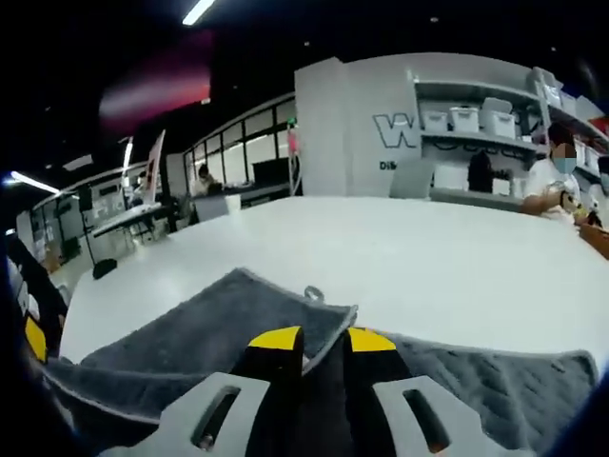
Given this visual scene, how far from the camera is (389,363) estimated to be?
0.07 m

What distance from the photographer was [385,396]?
0.05 meters

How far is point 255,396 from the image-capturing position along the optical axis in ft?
0.15

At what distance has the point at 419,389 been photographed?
1.81 inches

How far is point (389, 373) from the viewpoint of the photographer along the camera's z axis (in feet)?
0.21

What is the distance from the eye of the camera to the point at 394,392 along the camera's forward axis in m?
0.05

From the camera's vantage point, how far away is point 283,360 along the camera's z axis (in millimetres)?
72
